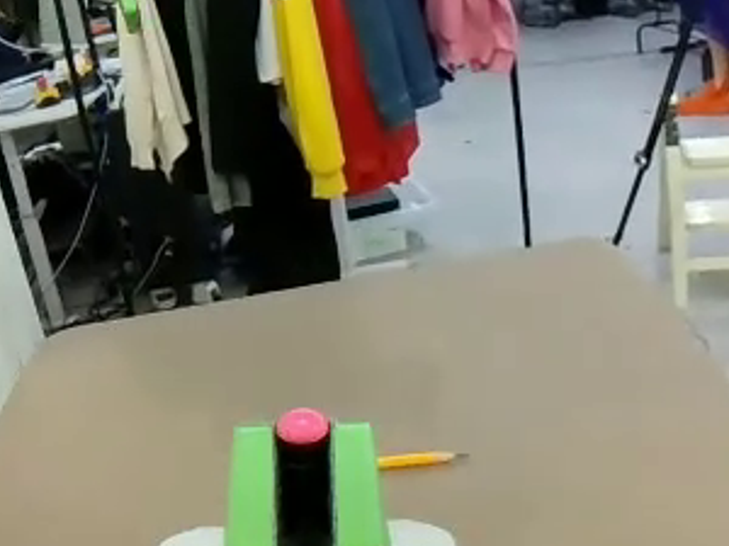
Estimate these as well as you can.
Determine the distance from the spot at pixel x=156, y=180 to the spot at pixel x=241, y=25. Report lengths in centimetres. 121.5 centimetres
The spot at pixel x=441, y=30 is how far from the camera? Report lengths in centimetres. 195.0 centimetres
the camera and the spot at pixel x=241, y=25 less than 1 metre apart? No
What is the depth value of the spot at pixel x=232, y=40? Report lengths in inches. 70.7 inches
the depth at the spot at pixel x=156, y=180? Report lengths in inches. 114.0 inches
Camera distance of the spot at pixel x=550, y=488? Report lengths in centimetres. 55.6 centimetres
